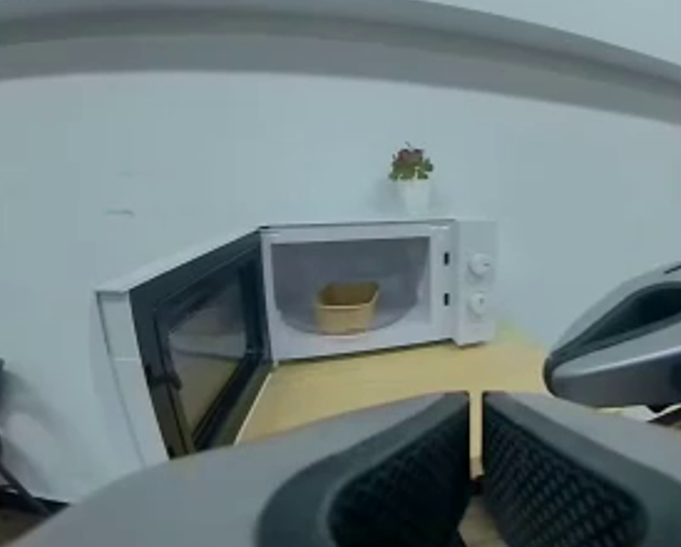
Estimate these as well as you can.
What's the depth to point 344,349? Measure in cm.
about 71.4 cm

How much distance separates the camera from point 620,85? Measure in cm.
about 90.0 cm

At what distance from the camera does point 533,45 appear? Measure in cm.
about 85.5 cm

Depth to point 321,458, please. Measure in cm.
about 7.7 cm

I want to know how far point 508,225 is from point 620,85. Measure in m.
about 0.654 m

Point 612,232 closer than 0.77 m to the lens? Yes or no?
no

